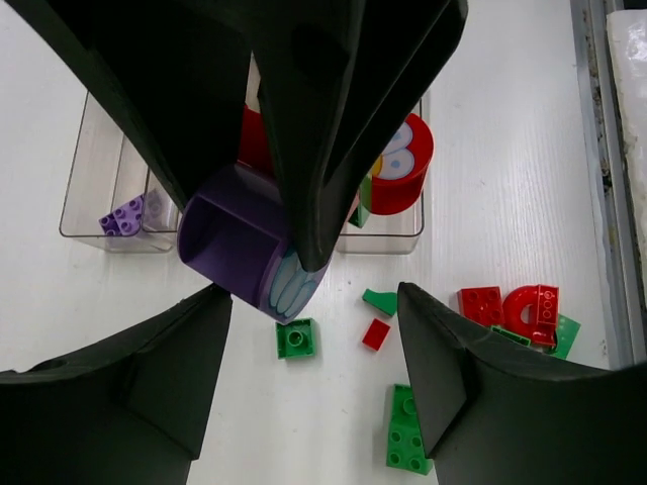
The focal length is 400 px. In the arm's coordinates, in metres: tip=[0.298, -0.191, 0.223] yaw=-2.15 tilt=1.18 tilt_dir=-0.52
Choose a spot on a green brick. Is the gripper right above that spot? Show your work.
Green brick: pixel (295, 337)
Where the gripper would land: (310, 291)
Offset right in the image ≈ -0.052 m
Offset up in the image ≈ -0.005 m
Image right, in the arm's axes = (cos(yaw), sin(yaw)) = (cos(-2.15), sin(-2.15)) = (-0.547, -0.837)
Image up, in the arm's axes = (-sin(yaw), cos(yaw)) = (0.837, -0.547)
Move = offset right * image right + offset up * image up = -0.052 * (-0.547, -0.837) + (-0.005) * (0.837, -0.547) = (0.024, 0.046) m
Target = tip + move = (0.298, -0.191) + (0.024, 0.046) = (0.322, -0.145) m
Distance to move = sqrt(0.024^2 + 0.046^2) = 0.052 m
Lined up (within 0.02 m)? 0.052 >= 0.02, so no
